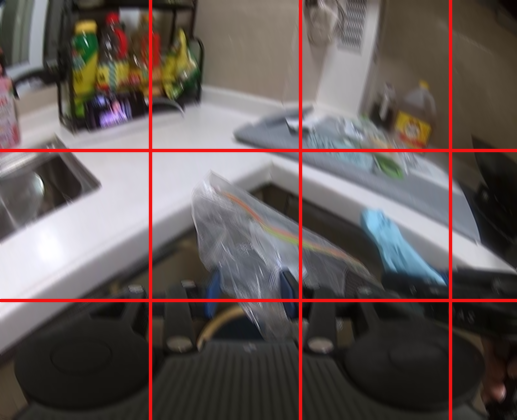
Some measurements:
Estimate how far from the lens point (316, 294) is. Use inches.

3.7

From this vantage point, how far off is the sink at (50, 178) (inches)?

11.6

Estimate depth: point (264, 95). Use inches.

23.4

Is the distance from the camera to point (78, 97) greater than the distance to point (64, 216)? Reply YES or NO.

YES

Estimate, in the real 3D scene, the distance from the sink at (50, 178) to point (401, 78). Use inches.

40.9

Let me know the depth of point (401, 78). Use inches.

24.8

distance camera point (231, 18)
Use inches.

20.7

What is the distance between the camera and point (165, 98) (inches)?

23.6

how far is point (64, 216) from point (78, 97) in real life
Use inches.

14.1

